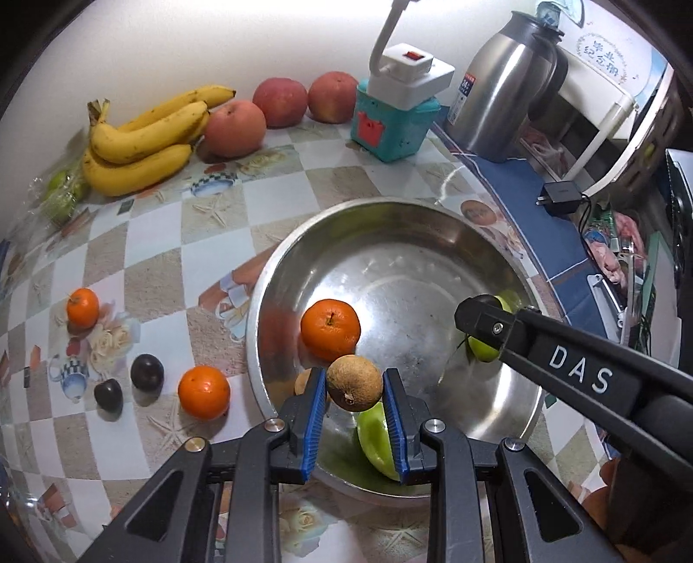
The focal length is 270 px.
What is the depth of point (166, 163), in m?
0.212
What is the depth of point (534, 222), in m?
0.298
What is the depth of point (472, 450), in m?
0.071
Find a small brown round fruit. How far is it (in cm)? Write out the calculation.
Location: (354, 382)
Edge pixels: (354, 355), (354, 412)
Size in pixels = 412 - 355 = 57 px
Actual size ≈ 2.6 cm
Depth = focal length * actual size / size in pixels = 270 * 2.6 / 57 = 12.3 cm
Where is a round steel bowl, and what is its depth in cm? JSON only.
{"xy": [403, 260], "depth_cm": 22.8}
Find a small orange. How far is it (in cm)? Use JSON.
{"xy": [203, 388], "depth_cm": 13.8}
